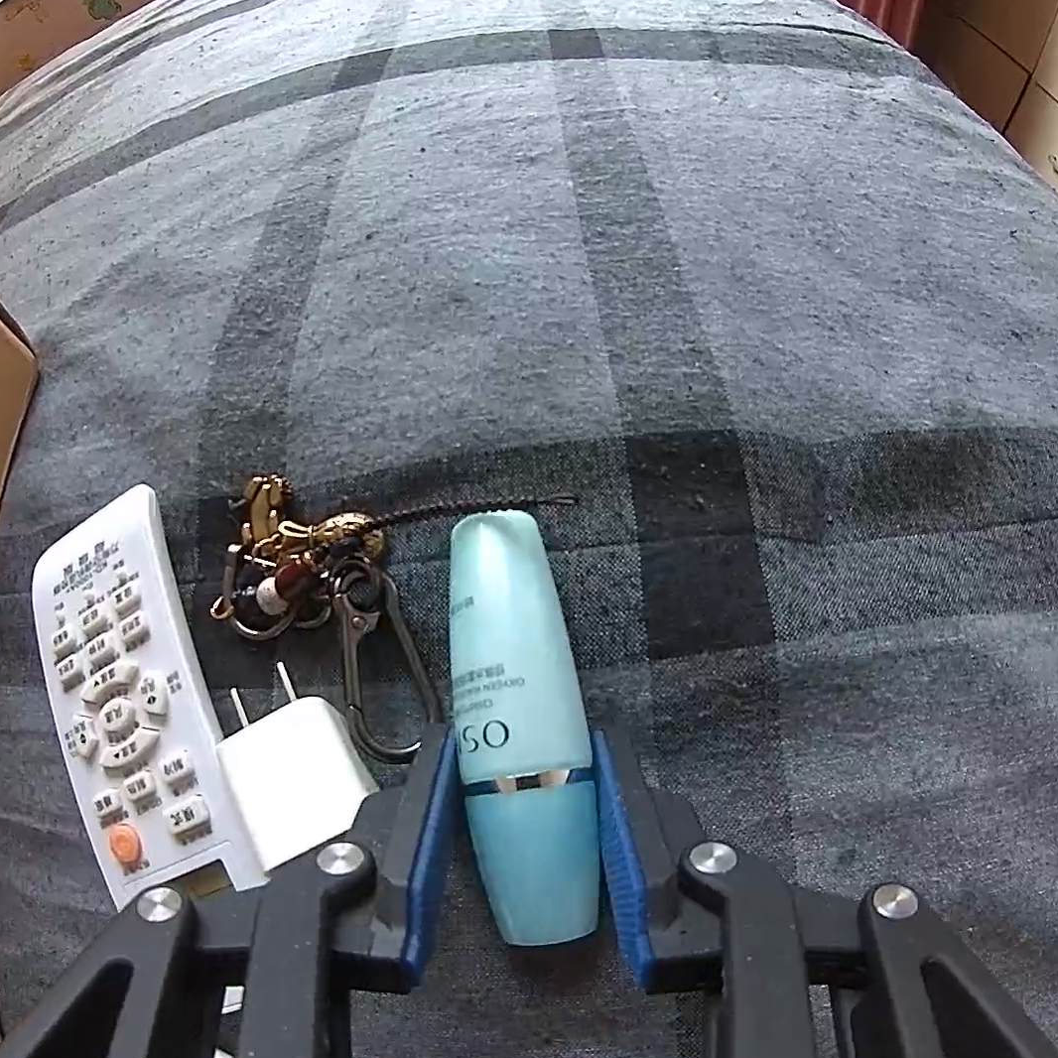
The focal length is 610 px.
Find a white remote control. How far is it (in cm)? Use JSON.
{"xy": [127, 692], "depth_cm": 12.0}
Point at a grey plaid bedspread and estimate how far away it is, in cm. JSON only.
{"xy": [529, 198], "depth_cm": 17.9}
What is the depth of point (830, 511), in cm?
13.2
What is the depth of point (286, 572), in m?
0.13
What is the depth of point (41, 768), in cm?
12.7
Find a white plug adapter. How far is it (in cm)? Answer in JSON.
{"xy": [298, 776], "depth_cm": 10.7}
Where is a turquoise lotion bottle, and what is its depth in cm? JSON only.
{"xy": [524, 745], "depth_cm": 10.9}
